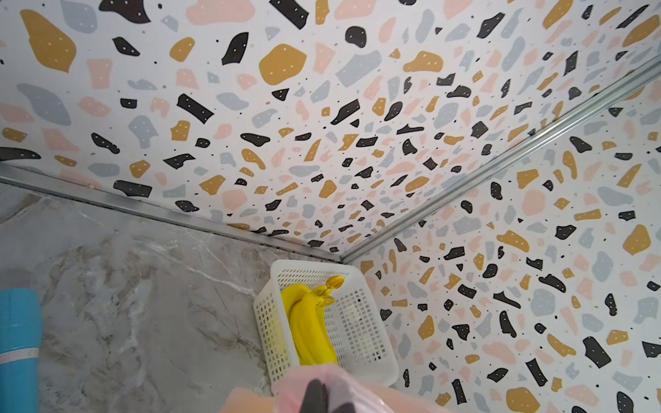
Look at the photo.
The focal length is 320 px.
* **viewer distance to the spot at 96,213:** 0.469 meters.
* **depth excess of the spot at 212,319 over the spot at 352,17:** 0.115 meters.
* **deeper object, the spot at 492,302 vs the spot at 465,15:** The spot at 492,302.
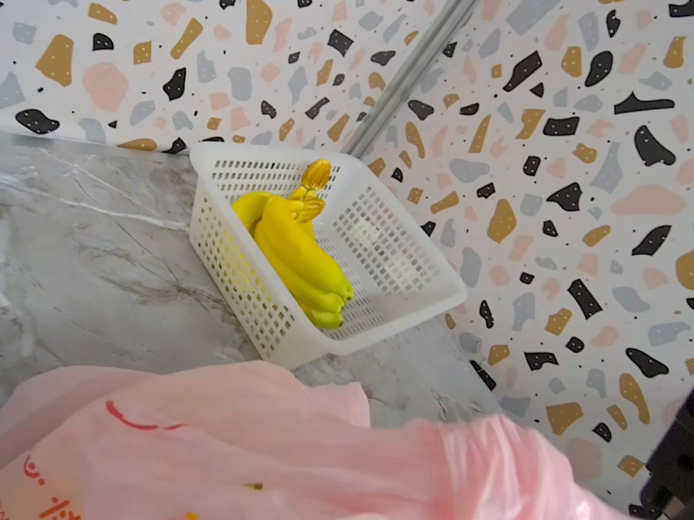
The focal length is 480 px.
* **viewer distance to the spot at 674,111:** 0.714 meters.
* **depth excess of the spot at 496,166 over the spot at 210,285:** 0.303 meters.
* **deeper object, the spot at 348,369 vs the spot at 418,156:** The spot at 418,156.
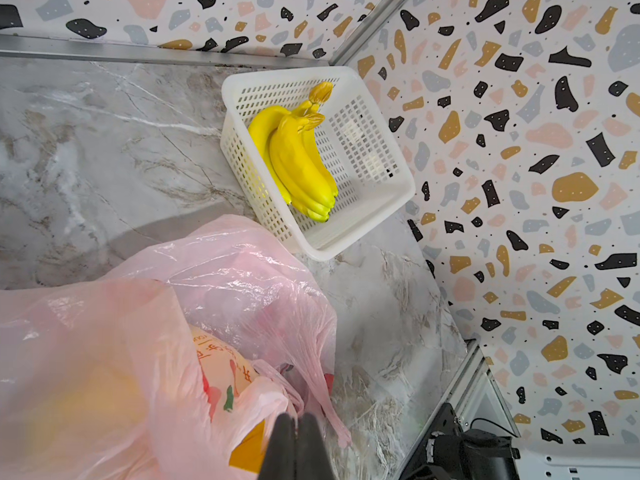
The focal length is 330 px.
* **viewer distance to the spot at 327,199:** 0.488 meters.
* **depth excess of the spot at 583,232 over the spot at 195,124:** 0.176 meters.
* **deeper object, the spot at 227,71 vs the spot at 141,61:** The spot at 227,71.
